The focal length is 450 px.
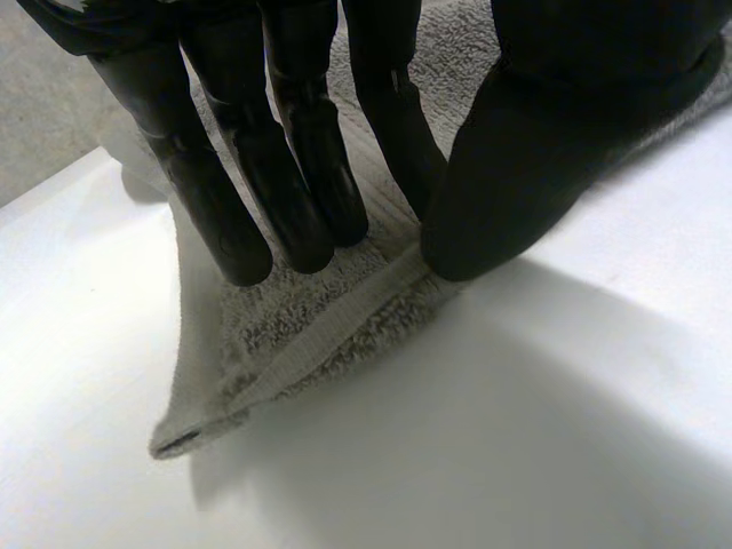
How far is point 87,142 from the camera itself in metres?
0.567

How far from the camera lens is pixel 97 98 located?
21.89 inches

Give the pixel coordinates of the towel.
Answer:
(299, 332)

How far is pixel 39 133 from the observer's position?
21.28 inches

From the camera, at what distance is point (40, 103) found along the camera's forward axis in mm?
530

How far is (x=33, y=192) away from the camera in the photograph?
522 millimetres
